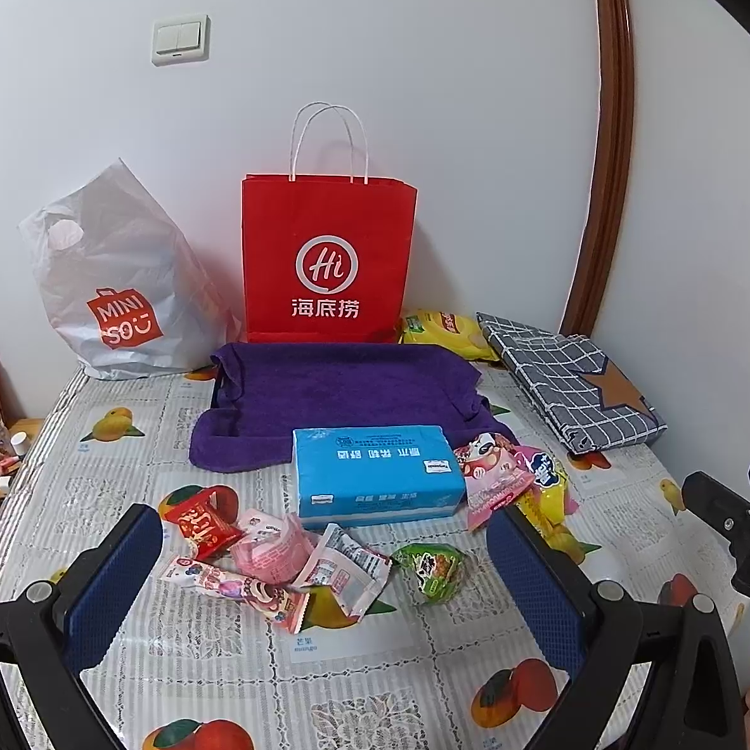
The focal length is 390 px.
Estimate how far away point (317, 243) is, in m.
0.494
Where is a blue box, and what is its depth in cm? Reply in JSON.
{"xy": [397, 472], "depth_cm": 34.4}
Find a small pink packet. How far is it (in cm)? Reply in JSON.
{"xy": [274, 549], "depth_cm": 28.9}
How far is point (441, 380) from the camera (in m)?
0.555
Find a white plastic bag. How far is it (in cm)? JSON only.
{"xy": [126, 292], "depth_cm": 44.1}
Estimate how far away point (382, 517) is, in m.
0.355
